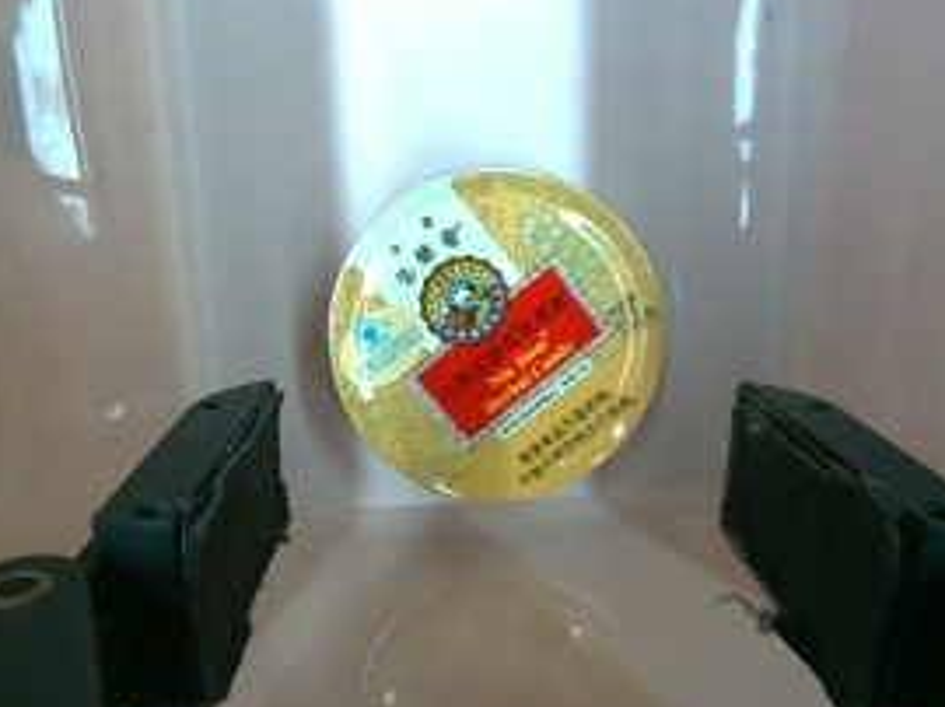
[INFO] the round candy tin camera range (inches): 6.1
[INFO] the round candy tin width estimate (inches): 2.7
